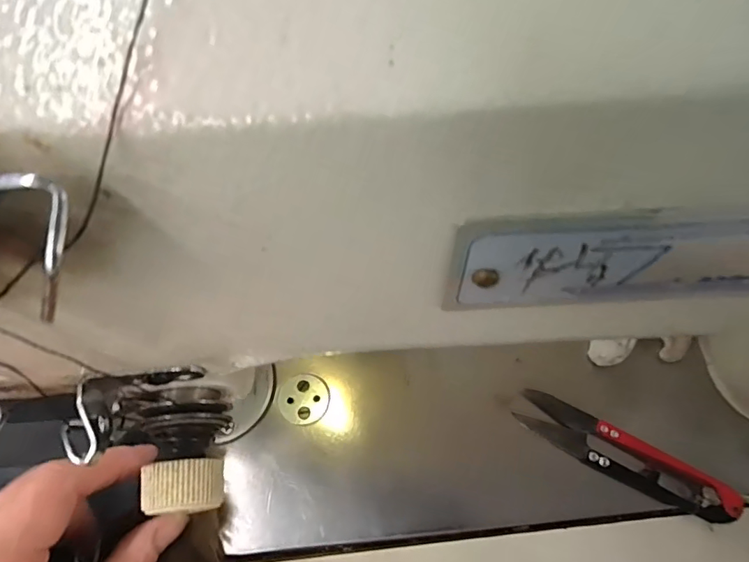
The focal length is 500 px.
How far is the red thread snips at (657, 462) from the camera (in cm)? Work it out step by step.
Edges: (522, 393), (744, 505)
True span ~ 12.2 cm
Apparent span = sqrt((744 - 522)**2 + (505 - 393)**2) = 249 px
Distance = focal length * true span / apparent span = 500 * 12.2 / 249 = 24.5 cm
